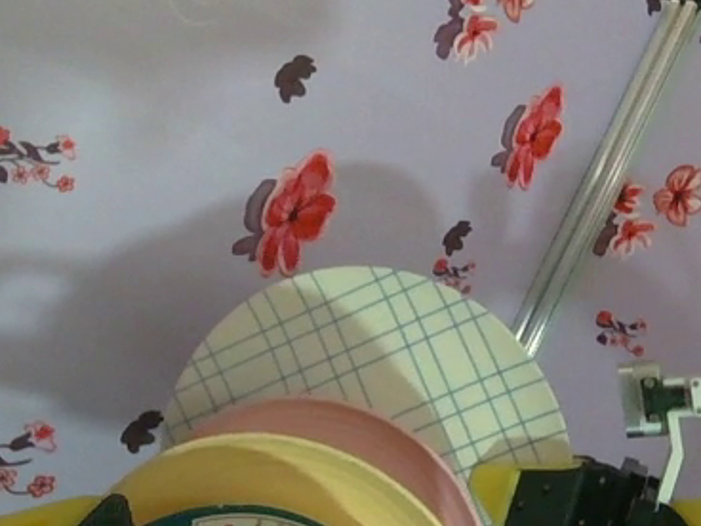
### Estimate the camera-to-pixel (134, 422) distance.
649 mm

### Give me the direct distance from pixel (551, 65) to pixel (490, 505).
515 mm

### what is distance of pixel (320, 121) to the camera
647 mm

